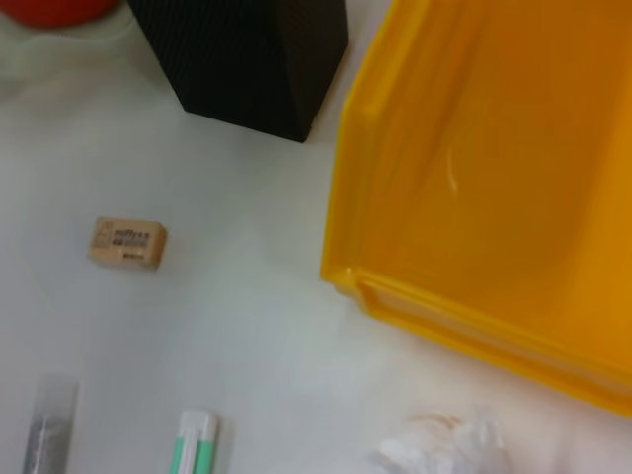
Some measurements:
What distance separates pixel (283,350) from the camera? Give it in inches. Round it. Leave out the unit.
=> 11
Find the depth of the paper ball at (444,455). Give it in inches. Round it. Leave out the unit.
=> 9
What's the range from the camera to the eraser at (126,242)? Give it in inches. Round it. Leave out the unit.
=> 11
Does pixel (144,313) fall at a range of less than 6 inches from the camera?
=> No.
